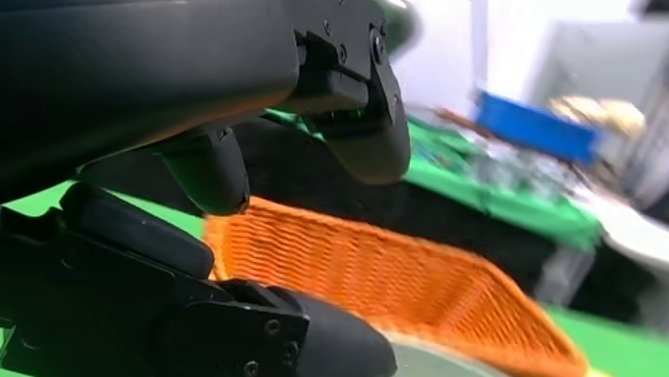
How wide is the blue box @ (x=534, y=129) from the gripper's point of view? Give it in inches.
3.1 in
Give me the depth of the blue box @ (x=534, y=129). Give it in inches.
42.4 in
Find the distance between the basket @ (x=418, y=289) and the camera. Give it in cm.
50.6 cm
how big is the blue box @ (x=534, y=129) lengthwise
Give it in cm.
24.2 cm
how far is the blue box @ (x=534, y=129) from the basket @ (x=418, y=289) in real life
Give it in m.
0.727 m
